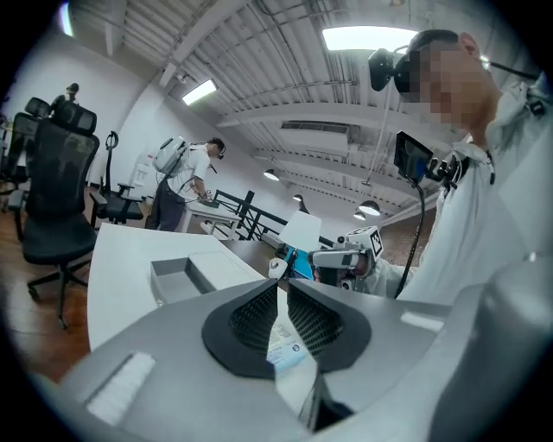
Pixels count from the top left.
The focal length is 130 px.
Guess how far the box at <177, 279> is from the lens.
32.1 centimetres
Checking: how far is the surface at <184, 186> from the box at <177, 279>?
124.9 centimetres
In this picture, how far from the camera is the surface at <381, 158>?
216.0 centimetres
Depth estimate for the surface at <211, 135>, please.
326.9 centimetres
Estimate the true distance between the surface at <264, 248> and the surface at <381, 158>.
295.0 centimetres
